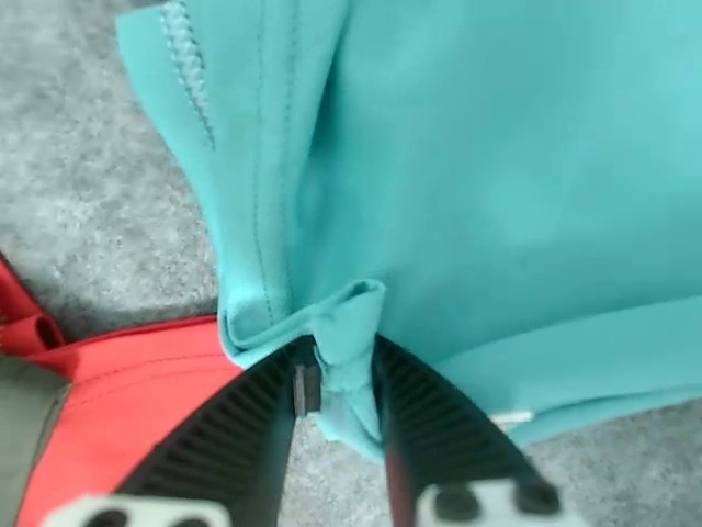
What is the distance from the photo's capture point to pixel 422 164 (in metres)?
0.128

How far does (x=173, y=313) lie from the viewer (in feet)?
0.494

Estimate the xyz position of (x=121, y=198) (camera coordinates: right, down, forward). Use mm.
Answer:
(-62, -18, 135)

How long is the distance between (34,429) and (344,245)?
0.097 metres

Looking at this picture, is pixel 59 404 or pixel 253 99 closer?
pixel 253 99

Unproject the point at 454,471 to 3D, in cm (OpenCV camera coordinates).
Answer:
(1.8, 3.5, 8.4)

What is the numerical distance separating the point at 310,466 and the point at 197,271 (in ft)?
0.283

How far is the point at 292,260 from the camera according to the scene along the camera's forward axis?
0.134 metres

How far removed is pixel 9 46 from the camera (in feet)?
0.387

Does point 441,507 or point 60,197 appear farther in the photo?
point 60,197

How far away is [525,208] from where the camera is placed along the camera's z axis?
13.5 cm

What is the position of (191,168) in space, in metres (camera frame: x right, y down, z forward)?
(-0.039, -0.024, 0.124)

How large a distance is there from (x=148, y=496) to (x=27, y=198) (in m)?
0.095

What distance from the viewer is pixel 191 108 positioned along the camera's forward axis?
11.8 cm

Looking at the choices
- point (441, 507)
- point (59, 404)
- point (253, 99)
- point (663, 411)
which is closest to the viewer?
point (441, 507)

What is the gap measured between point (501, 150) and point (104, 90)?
0.102 meters

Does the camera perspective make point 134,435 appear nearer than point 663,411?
Yes

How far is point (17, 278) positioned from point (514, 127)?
0.474ft

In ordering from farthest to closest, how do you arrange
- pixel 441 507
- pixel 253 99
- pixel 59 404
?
pixel 59 404, pixel 253 99, pixel 441 507

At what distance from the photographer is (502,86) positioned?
12.3cm

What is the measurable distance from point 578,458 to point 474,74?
0.148 meters

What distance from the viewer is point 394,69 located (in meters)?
0.118

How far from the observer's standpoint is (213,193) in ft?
0.405
